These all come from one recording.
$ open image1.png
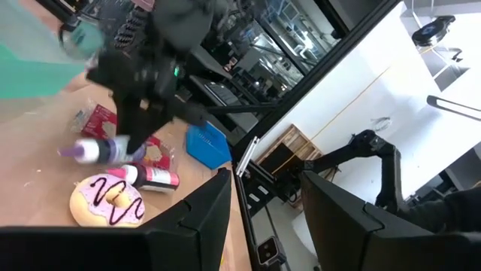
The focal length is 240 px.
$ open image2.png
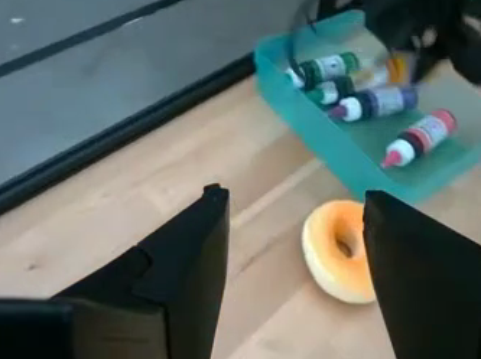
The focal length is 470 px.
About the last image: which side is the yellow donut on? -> right
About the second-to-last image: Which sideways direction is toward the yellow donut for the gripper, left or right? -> left
